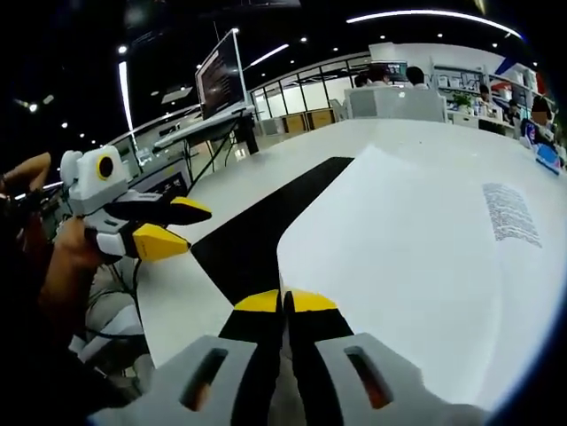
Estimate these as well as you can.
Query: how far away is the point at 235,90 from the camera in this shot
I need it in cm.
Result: 40.3
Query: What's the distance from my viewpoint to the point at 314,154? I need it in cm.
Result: 42.9
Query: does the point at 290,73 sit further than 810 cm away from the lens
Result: No
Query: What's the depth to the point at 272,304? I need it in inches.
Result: 3.5
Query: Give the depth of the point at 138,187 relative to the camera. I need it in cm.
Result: 116.1
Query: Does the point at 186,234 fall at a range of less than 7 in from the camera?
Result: No
